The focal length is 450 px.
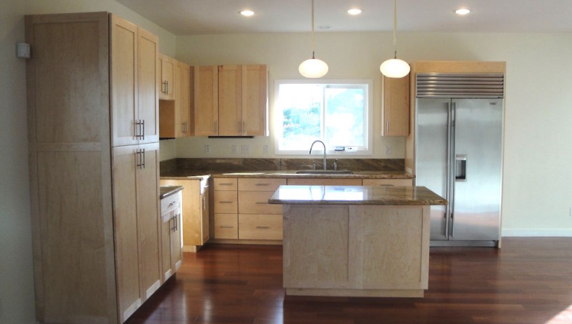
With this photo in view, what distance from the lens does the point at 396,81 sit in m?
5.29

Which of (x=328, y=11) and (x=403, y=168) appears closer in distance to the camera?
(x=328, y=11)

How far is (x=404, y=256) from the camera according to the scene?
3.57 meters

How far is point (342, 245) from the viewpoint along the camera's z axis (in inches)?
141

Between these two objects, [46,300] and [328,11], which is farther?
[328,11]

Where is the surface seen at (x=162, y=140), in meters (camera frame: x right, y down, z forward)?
(-1.44, -0.26, 5.32)

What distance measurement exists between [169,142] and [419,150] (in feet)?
9.90

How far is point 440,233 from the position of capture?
16.9ft

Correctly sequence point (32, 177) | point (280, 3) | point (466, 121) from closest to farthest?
point (32, 177), point (280, 3), point (466, 121)

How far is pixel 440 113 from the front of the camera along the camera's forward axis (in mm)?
5090

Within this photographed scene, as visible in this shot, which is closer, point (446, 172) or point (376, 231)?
point (376, 231)

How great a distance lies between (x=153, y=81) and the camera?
361 cm

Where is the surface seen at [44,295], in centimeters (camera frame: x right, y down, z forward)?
(-161, 89, 303)

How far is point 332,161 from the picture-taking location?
18.8 ft

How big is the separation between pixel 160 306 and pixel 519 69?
4.91 meters

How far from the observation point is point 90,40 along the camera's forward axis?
2.88 meters

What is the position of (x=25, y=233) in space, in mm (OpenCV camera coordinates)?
(-1692, 468, 2953)

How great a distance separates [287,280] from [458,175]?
2.58 metres

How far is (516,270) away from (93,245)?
12.4 feet

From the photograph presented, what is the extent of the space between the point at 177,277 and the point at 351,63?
129 inches

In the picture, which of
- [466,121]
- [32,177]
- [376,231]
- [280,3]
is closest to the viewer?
[32,177]

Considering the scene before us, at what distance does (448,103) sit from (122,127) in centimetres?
358

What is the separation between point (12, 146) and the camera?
283cm
